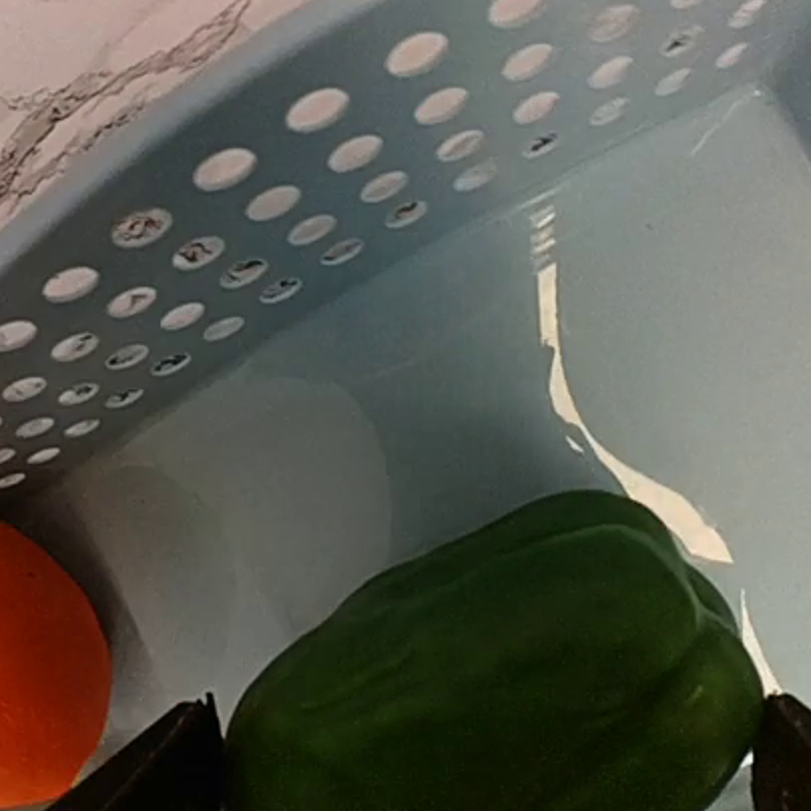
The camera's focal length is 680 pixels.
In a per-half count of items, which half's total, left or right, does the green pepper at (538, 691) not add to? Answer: left
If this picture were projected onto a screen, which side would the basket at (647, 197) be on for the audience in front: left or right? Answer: right
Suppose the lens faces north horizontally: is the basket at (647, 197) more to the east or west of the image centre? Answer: east
